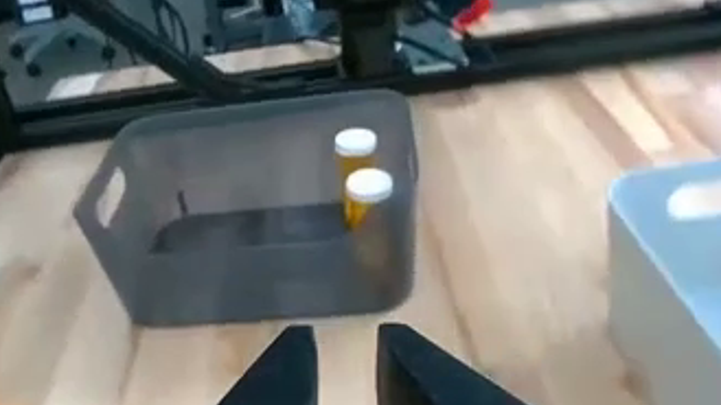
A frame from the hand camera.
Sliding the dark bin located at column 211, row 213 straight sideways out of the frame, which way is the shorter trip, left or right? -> Left
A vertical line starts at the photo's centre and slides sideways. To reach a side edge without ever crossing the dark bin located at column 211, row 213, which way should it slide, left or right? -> Right
